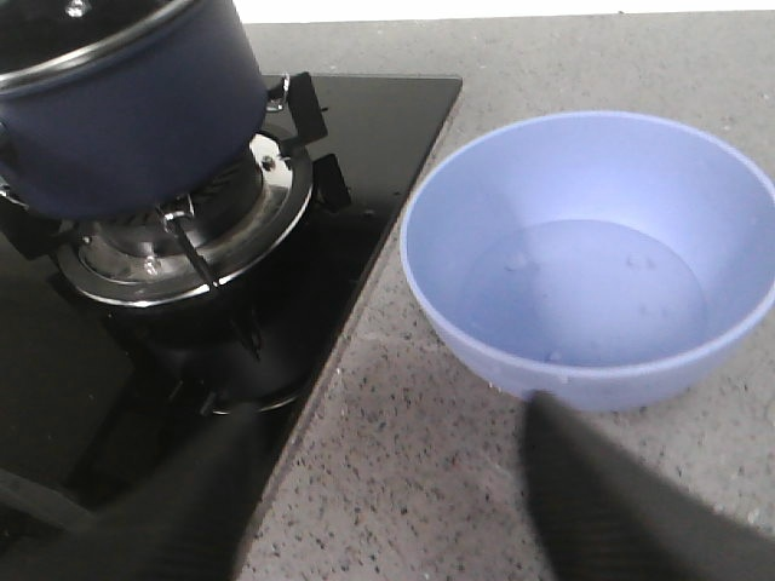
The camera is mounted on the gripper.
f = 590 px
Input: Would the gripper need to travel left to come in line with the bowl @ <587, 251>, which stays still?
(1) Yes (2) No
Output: (2)
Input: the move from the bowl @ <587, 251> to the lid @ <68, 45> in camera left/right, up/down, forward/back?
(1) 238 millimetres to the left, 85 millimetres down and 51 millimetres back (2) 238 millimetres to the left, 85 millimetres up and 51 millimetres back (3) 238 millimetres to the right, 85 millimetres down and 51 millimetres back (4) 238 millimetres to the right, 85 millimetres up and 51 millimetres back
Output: (2)
